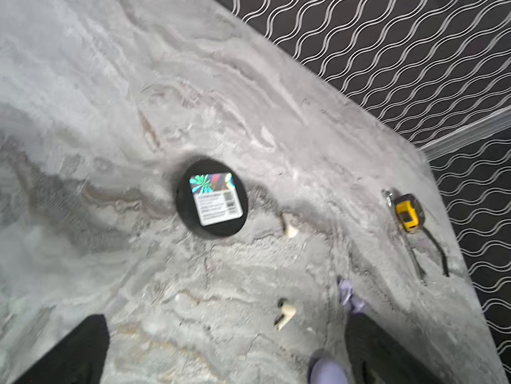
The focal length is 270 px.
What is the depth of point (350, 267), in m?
0.404
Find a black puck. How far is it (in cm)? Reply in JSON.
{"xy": [210, 195], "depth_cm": 27.8}
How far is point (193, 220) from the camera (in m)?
0.256
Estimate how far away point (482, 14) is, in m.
0.527
